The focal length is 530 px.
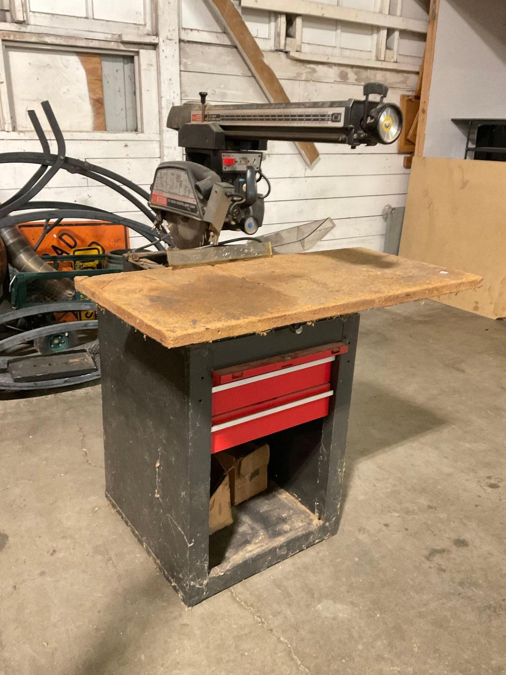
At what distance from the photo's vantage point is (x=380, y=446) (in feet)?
7.07

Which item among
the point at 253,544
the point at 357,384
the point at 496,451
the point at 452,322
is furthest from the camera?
the point at 452,322

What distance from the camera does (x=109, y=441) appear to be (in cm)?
165

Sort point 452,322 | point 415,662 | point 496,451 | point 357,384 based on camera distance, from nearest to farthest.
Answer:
point 415,662
point 496,451
point 357,384
point 452,322

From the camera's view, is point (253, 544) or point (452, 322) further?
point (452, 322)

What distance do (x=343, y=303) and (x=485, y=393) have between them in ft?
5.66

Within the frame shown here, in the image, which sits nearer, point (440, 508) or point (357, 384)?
point (440, 508)

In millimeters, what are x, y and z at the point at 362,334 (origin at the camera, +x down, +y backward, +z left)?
(-20, -3311, -685)

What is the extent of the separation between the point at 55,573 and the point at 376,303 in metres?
1.14

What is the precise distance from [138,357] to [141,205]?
5.31 ft

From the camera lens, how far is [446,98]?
4078 mm

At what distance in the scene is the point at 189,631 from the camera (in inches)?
51.9

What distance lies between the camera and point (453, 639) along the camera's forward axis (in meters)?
1.33

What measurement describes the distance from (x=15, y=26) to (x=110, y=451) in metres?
2.30

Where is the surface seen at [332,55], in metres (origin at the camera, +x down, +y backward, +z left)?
(-1.93, -3.63, -0.54)

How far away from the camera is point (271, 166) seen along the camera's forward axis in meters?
3.62

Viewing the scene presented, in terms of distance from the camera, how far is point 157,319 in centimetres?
106

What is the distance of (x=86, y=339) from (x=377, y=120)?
2.16 metres

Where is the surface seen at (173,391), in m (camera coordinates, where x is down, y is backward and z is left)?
(0.13, -1.26, 0.19)

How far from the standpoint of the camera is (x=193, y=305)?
1170mm

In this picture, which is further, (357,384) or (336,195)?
(336,195)

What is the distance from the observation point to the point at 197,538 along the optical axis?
134 centimetres

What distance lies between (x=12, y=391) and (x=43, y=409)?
0.21 meters
